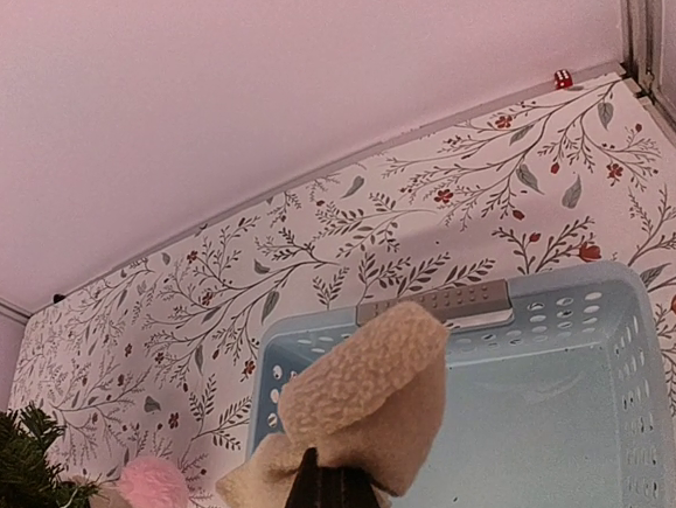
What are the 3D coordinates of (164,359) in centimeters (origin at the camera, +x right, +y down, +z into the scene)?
(-19.0, 11.5, 39.8)

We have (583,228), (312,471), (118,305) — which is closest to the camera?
(312,471)

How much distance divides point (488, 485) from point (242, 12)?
1.258ft

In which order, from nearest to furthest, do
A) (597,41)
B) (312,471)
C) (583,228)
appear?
(312,471) < (583,228) < (597,41)

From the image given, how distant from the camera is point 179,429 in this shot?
0.341 m

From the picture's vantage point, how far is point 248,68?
325 mm

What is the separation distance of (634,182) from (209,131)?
38.7 centimetres

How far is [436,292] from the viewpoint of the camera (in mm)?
196

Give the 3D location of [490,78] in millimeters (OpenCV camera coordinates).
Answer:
(147, -168, 338)

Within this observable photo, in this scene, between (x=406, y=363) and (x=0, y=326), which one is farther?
(x=0, y=326)

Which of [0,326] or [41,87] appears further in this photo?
[0,326]

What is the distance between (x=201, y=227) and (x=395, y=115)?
10.55 inches

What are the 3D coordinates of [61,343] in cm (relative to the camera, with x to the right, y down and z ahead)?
(-47.4, 15.3, 55.7)

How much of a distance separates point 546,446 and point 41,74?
1.697 ft

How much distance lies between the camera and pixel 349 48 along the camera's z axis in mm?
314

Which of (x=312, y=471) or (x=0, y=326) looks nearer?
(x=312, y=471)

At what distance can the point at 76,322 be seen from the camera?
553 mm

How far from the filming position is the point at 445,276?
284 mm

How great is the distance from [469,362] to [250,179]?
0.315 m

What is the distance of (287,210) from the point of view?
1.327ft

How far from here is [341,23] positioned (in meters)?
0.294

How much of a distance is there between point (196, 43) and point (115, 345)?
0.386 m

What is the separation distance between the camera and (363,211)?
1.159 ft
